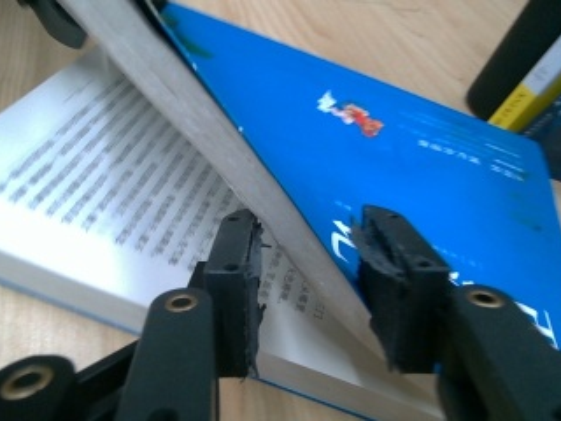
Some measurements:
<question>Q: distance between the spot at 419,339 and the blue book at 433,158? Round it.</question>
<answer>13 cm</answer>
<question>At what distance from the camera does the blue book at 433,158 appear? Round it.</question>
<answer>19 cm</answer>
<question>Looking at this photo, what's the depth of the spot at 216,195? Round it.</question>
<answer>16 cm</answer>
